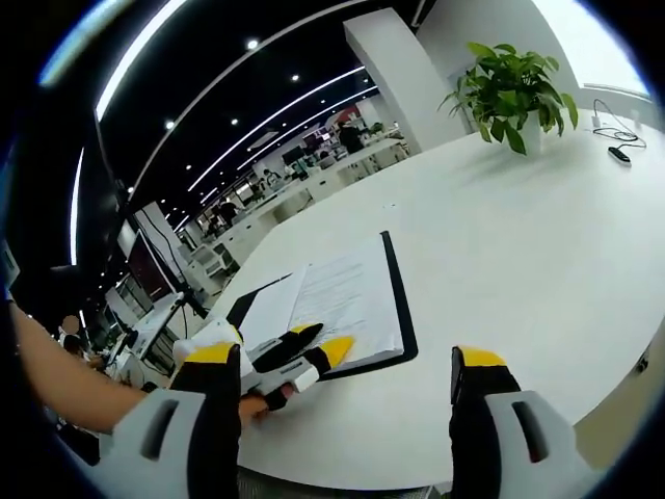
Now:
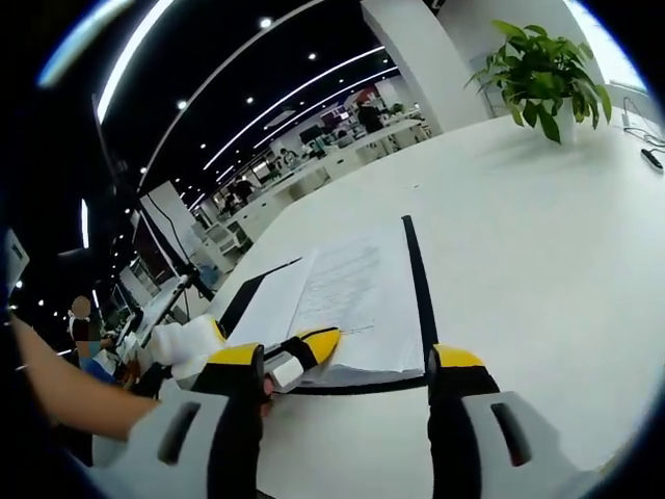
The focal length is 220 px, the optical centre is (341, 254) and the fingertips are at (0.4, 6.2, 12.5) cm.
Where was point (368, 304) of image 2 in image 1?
[355, 308]
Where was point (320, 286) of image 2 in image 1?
[312, 295]
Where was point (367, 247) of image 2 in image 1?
[351, 262]
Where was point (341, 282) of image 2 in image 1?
[330, 291]
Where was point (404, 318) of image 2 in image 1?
[386, 319]
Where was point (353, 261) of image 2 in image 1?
[340, 273]
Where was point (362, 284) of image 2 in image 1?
[348, 293]
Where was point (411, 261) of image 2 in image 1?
[390, 271]
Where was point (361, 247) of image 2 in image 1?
[345, 263]
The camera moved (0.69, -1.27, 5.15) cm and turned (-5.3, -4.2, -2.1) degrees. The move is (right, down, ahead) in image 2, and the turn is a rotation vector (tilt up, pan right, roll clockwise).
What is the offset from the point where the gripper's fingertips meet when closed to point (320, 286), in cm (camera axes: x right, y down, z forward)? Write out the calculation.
Same point in image 1: (312, 295)
Lens distortion: too large to triangulate
Estimated depth ≈ 35.0 cm
Right of the camera = (x − centre x) × depth ÷ focal length = (320 − 341) × 35.0 ÷ 220 = -3.3 cm
Down from the camera = (y − centre y) × depth ÷ focal length = (286 − 254) × 35.0 ÷ 220 = 5.1 cm
From the fingertips = (right, down, depth) − fingertips = (-3.3, 5.1, 35.0) − (0.4, 6.2, 12.5) = (-3.7, -1.1, 22.5) cm
Would the fingertips close on that exact spot? no
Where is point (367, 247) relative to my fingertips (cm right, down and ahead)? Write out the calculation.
Same point in image 1: (351, 262)
Lens distortion: small
Corrected for the turn = (351, 262) rotated by (5.3, 4.2, 2.1) degrees = (367, 242)
Disparity in y = 242 − 247 = -5 px, too small to triangulate
Estimated depth ≈ 37.3 cm
Right of the camera = (x − centre x) × depth ÷ focal length = (367 − 341) × 37.3 ÷ 220 = 4.4 cm
Down from the camera = (y − centre y) × depth ÷ focal length = (247 − 254) × 37.3 ÷ 220 = -1.2 cm
From the fingertips = (right, down, depth) − fingertips = (4.4, -1.2, 37.3) − (0.4, 6.2, 12.5) = (4.0, -7.4, 24.8) cm
Would the fingertips close on that exact spot? no
